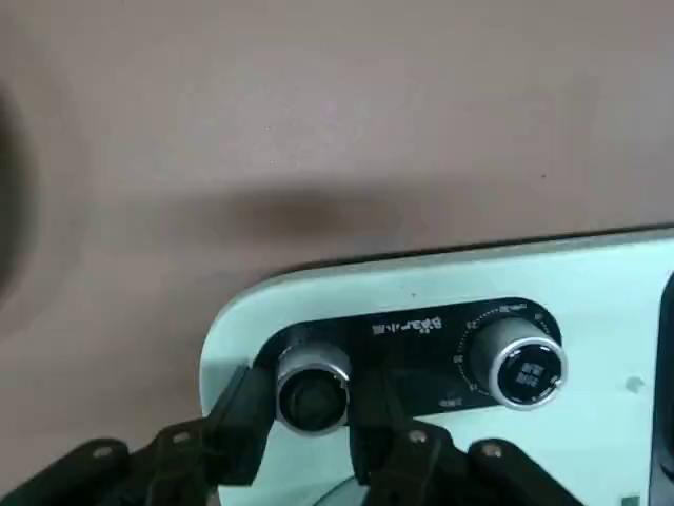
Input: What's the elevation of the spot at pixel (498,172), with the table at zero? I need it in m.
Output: It's 0.000 m up.
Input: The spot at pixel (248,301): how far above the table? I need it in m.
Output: Its height is 0.053 m.
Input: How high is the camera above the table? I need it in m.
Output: It's 0.214 m up.
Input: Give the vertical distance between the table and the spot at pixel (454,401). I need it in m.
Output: It's 0.054 m up.
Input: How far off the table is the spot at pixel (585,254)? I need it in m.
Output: It's 0.054 m up.
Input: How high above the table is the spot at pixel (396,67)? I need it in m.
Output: Its height is 0.000 m.
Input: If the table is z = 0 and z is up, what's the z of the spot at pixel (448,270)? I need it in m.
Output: Its height is 0.054 m.
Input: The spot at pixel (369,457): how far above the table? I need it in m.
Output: It's 0.117 m up.
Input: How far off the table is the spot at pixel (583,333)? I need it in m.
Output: It's 0.054 m up.
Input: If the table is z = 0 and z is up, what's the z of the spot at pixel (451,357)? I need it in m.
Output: It's 0.054 m up.
